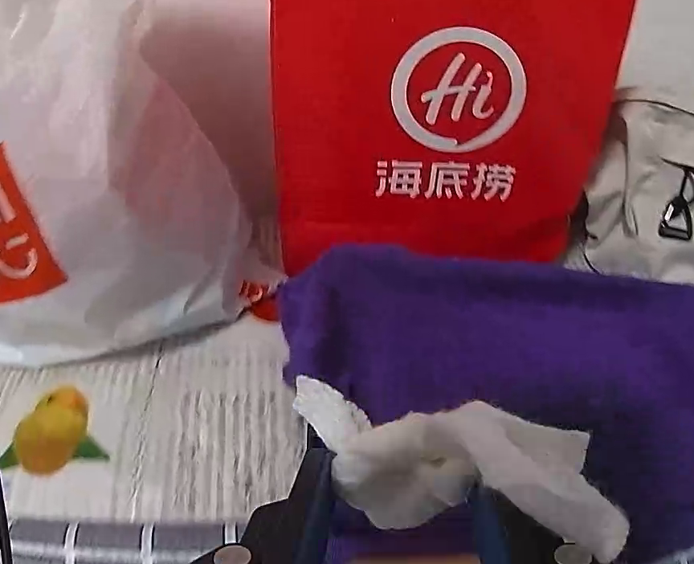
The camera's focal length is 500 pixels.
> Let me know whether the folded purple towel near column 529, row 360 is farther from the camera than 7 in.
Yes.
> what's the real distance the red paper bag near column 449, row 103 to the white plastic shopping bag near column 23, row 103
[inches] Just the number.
9.3
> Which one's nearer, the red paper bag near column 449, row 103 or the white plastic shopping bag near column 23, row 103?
white plastic shopping bag
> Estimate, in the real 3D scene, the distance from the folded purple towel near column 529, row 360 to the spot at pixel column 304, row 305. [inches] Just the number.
6.2
